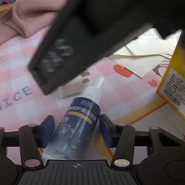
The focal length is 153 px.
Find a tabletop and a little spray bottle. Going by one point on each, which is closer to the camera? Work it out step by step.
Tabletop: at (10, 73), depth ≈ 22.8 cm
Little spray bottle: at (77, 124), depth ≈ 13.0 cm
Depths: 13.0 < 22.8
Answer: little spray bottle
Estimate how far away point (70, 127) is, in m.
0.129
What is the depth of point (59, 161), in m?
0.062
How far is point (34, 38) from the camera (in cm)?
30.4
